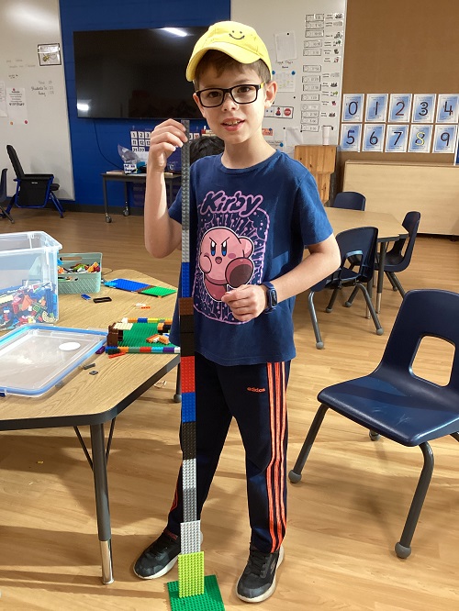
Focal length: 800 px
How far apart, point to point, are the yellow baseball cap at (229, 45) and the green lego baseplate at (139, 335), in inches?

32.8

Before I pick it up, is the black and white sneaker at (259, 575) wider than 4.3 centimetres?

Yes.

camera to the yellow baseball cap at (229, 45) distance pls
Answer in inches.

57.9

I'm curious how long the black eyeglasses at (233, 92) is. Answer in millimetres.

125

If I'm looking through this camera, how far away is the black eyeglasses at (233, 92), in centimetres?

151.5

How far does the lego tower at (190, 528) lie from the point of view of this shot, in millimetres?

1714

